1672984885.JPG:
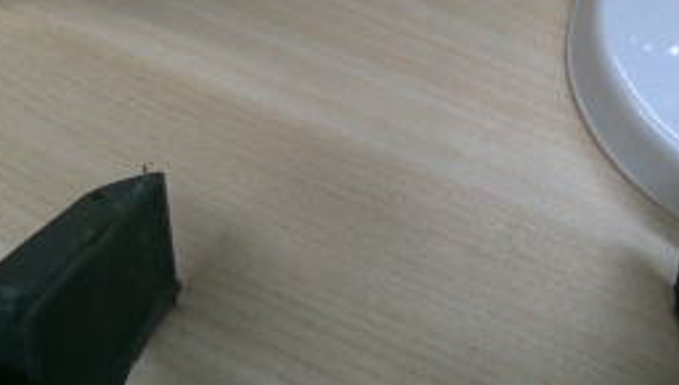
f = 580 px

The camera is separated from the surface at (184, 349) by 99 mm.
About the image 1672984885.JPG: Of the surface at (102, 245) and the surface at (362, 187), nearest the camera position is the surface at (102, 245).
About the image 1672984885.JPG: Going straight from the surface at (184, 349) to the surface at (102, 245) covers 36 mm.
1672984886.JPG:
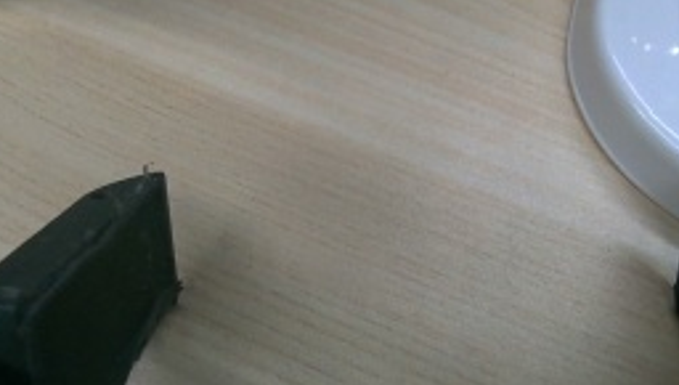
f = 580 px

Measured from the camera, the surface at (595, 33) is 108 mm away.
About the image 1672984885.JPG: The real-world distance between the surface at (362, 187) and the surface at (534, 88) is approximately 42 mm.
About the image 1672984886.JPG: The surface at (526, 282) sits 100 mm from the camera.
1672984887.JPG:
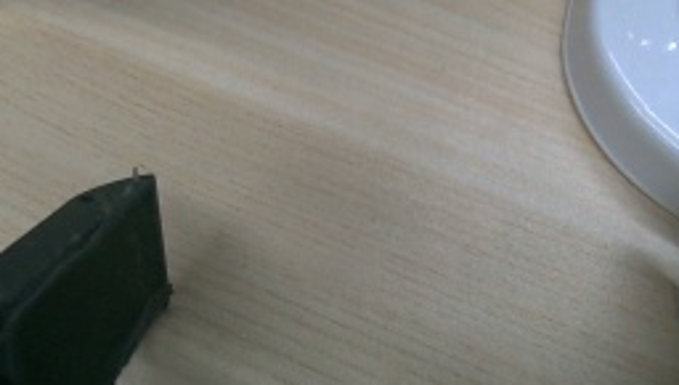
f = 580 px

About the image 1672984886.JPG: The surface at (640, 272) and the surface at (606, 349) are 16 mm apart.
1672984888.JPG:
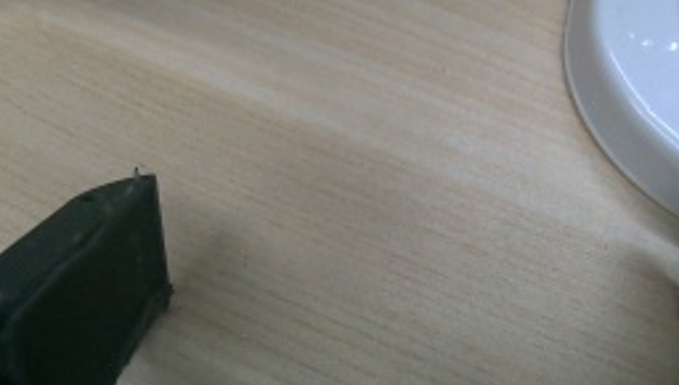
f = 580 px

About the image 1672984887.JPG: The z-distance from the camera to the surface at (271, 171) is 111 mm.
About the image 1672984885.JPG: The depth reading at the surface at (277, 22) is 128 mm.
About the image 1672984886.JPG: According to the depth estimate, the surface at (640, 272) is 99 mm from the camera.
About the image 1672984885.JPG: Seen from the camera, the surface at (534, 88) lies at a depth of 116 mm.
